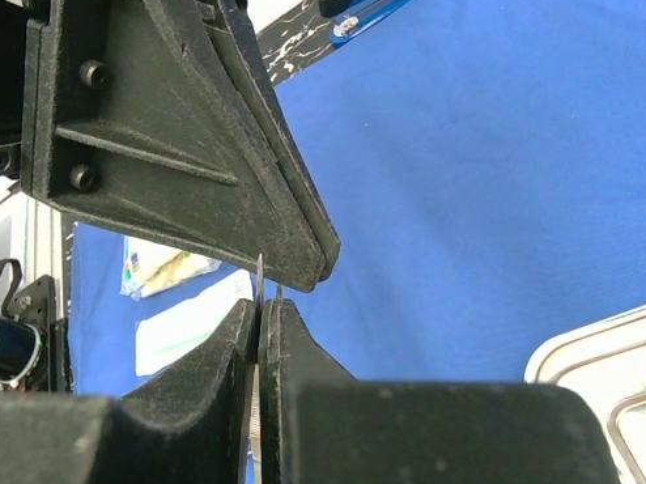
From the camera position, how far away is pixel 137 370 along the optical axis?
0.450 metres

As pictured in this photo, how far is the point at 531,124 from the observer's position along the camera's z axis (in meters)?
0.403

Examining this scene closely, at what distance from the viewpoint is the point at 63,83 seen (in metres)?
0.125

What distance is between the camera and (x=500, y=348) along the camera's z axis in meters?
0.336

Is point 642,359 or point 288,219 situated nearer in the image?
point 288,219

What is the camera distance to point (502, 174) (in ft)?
1.291

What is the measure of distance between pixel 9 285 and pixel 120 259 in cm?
19.0

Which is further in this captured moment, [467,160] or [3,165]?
[467,160]

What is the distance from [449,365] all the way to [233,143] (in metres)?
0.260

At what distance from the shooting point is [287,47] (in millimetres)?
594

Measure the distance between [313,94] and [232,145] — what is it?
41.5cm

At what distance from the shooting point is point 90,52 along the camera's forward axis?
0.417ft

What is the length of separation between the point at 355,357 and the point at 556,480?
35.0cm

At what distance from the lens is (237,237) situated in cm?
14.3

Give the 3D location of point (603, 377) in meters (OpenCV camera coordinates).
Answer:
(0.161, 0.078, 0.305)

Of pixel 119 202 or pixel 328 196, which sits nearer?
pixel 119 202

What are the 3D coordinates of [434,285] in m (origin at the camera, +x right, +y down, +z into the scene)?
(0.080, 0.032, 0.375)

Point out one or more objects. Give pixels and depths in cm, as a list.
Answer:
- thin steel instrument (259, 271): 13.9 cm
